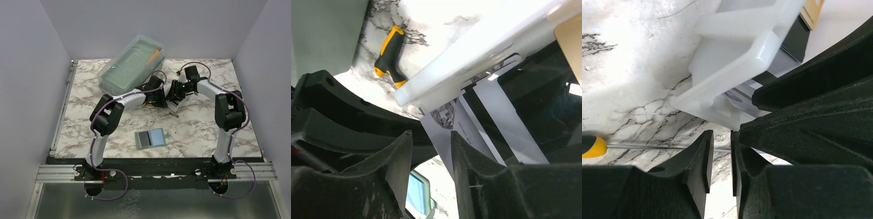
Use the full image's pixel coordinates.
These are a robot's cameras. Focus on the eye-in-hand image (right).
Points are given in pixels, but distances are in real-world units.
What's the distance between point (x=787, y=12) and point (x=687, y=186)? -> 3.4 inches
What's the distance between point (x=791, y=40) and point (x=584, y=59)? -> 6.1 inches
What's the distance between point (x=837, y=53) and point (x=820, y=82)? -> 0.7 inches
